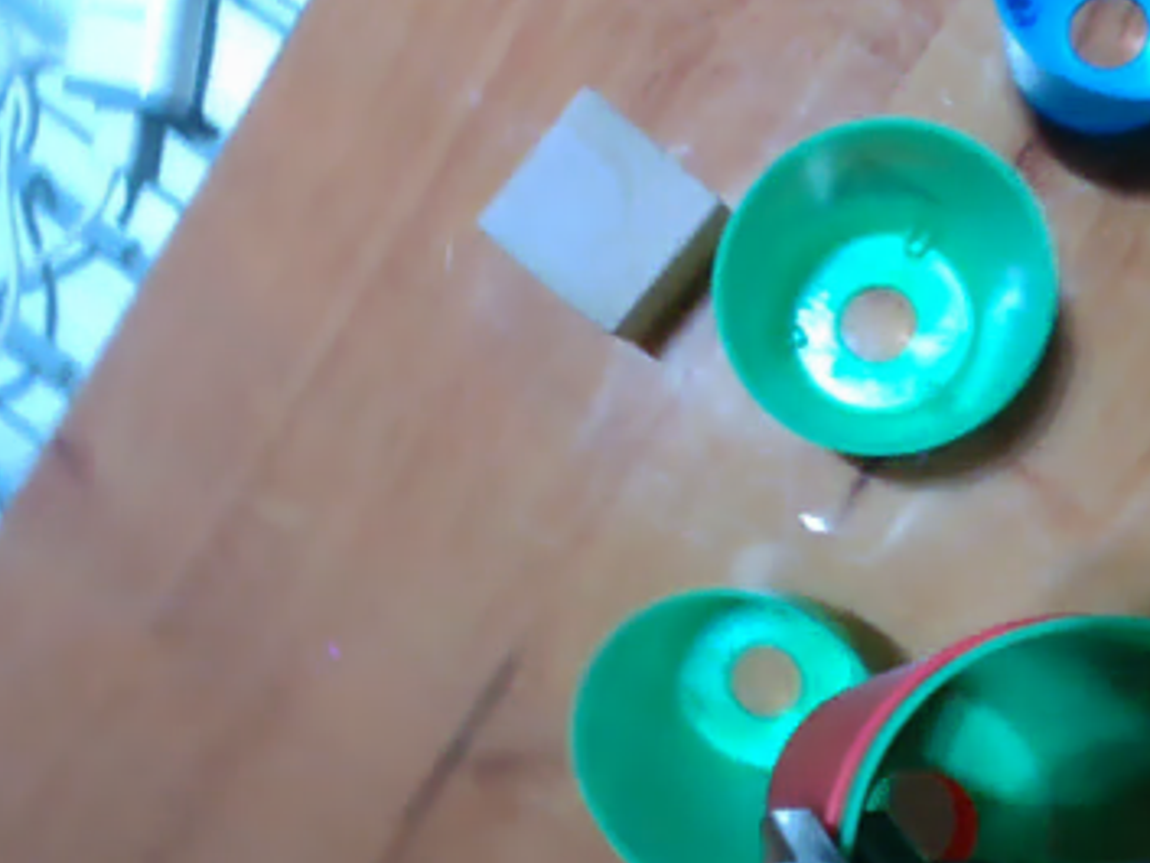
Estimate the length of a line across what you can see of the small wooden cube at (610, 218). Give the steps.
Actual size: about 4.7 cm
Opposite edges: (551, 289), (667, 153)
Size in the image = sqrt((667 - 551)^2 + (289 - 153)^2) = 179 px
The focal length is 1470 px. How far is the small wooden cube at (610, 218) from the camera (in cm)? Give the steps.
Distance = focal length * actual size / size in the image = 1470 * 4.7 / 179 = 38.6 cm
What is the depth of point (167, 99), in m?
0.454
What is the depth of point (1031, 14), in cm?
40.7
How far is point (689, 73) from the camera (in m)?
0.435
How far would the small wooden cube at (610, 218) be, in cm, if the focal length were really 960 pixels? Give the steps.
Distance = focal length * actual size / size in the image = 960 * 4.7 / 179 = 25.2 cm
